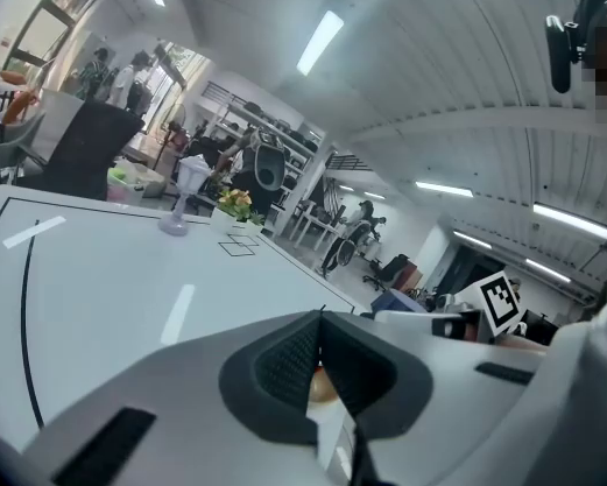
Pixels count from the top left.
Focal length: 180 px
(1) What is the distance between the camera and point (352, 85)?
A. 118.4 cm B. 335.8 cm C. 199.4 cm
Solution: C.
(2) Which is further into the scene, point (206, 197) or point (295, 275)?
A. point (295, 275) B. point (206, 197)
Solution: B.
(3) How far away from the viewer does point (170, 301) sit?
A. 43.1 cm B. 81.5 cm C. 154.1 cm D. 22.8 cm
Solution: D.
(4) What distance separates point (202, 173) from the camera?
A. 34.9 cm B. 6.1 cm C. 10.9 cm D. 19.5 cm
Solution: A.
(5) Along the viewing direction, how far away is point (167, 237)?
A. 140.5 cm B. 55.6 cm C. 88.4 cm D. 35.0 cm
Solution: D.
